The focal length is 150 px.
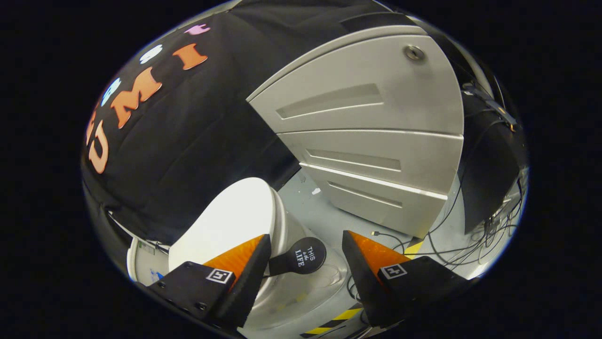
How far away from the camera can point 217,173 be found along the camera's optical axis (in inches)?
42.26

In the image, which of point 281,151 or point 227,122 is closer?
point 227,122

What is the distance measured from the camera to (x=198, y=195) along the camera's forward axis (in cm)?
102.4

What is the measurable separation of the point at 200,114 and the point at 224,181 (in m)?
0.656

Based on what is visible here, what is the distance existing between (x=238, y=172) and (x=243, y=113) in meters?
0.552

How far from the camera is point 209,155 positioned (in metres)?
0.962

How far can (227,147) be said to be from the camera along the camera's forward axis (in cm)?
103.2

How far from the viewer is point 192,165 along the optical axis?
896mm

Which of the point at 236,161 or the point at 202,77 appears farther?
the point at 236,161

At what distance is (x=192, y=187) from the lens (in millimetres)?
959

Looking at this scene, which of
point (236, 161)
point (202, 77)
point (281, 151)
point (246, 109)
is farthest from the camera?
point (281, 151)

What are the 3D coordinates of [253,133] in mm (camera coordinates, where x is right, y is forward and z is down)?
(-412, 1112, -357)

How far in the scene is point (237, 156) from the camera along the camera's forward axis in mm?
1123

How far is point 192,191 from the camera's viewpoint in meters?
0.971

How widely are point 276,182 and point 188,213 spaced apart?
38.51 inches

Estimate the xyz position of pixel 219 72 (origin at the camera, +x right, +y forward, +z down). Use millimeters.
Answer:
(-594, 681, -798)

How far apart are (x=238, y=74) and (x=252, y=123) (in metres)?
0.481
